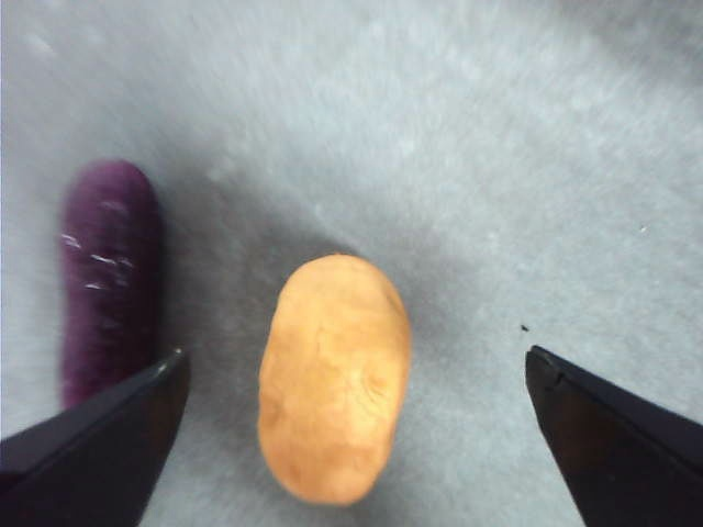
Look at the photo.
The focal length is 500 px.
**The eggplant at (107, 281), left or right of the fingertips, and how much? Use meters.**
I need to move sideways to line up with the eggplant at (107, 281), and the move is 0.112m left.

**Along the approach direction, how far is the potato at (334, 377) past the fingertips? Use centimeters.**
In the gripper's forward direction, the gap from the tips to the potato at (334, 377) measures 4.0cm.

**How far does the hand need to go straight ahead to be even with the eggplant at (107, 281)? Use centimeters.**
The axial distance from the jaws to the eggplant at (107, 281) is 9.0cm.

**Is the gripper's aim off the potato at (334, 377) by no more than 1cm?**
Nope

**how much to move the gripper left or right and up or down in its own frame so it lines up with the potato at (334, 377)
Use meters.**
To line the gripper up with the potato at (334, 377) in its own frame, it should move 0.009m left and 0.030m down.

